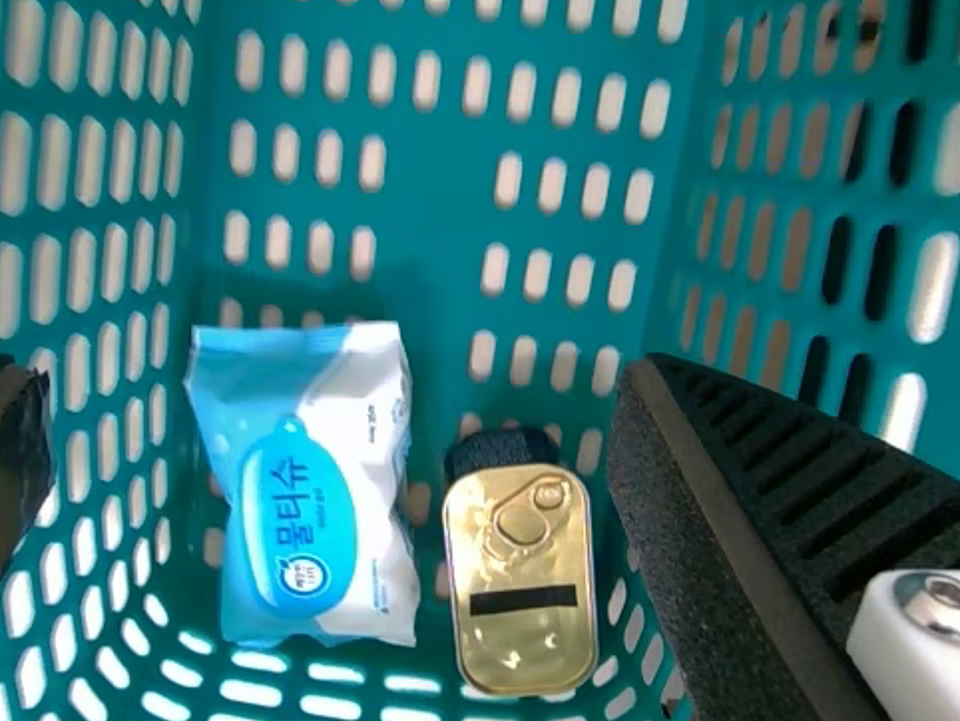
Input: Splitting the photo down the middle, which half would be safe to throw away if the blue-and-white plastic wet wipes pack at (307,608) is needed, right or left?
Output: right
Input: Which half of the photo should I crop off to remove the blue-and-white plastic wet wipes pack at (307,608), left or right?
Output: left
